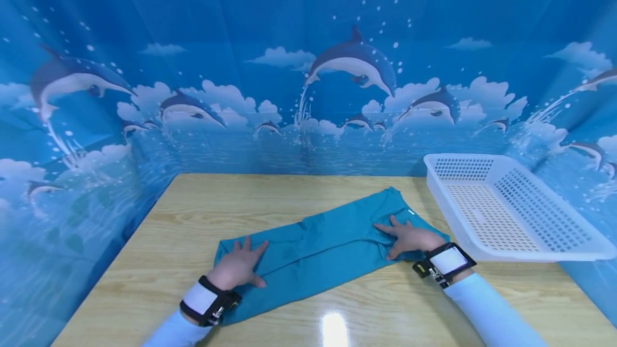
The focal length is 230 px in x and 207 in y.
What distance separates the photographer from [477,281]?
0.36m

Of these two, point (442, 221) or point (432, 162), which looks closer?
point (442, 221)

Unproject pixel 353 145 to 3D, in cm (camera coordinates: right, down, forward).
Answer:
(12.1, -8.5, 63.0)

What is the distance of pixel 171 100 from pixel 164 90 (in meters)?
0.03

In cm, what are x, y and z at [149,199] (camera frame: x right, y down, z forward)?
(-47.5, 8.4, 67.8)

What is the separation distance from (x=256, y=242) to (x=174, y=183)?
0.36m

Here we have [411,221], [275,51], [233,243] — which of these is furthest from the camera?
[411,221]

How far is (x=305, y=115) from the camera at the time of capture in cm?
56.5

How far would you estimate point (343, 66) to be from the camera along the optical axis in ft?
1.51

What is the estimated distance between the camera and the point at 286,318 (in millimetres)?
420

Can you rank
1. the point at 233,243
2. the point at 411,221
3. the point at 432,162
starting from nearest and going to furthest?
the point at 233,243 < the point at 411,221 < the point at 432,162

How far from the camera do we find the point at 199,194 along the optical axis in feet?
2.20

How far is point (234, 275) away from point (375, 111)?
18.72 inches

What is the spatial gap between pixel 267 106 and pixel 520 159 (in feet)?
2.31

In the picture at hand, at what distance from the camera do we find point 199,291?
0.36 metres

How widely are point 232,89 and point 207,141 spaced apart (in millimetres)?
204

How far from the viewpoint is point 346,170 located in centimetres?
72.5

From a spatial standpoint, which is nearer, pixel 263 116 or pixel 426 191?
pixel 263 116

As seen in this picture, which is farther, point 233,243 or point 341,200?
point 341,200

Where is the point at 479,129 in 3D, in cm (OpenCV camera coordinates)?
(44.6, -12.8, 60.2)

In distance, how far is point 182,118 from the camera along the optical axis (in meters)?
0.57

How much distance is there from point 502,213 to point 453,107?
354mm

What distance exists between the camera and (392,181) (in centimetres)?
72.4
